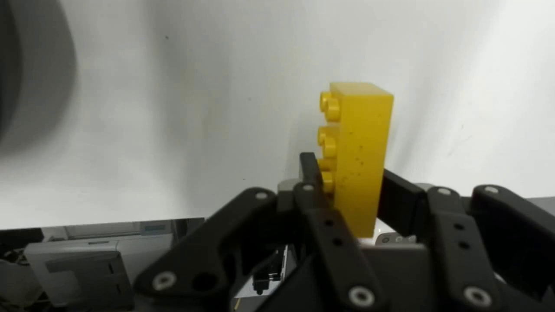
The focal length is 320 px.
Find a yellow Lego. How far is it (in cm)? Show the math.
Position in the image: (363, 160)
Endpoints: (322, 155), (384, 163)
Size in the image = √((384 − 322)² + (163 − 155)²) = 63 px
Actual size ≈ 2.5 cm
Depth = focal length × actual size ÷ size in the image = 320 × 2.5 ÷ 63 = 12.7 cm
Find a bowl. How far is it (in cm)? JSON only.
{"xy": [5, 64], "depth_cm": 18.1}
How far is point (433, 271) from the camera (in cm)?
8.2
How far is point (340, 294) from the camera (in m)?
0.068
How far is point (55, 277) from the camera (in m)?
0.955
